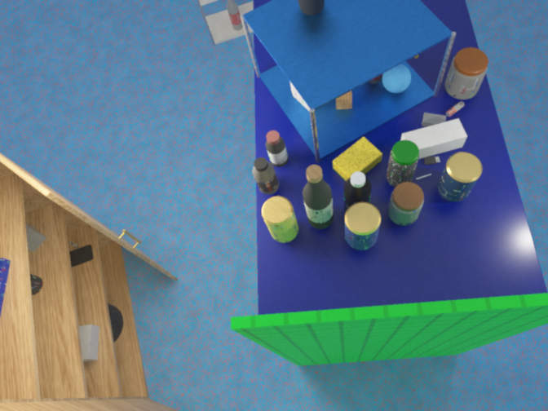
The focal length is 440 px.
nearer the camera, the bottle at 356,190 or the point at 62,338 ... The bottle at 356,190.
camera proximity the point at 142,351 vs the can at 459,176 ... The can at 459,176.
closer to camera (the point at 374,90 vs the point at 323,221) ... The point at 323,221.
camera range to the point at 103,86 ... 251.3 centimetres.
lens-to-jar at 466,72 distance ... 100.3 centimetres.
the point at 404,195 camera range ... 91.1 centimetres.
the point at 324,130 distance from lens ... 110.9 centimetres.
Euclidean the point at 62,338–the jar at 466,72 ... 144.1 centimetres.
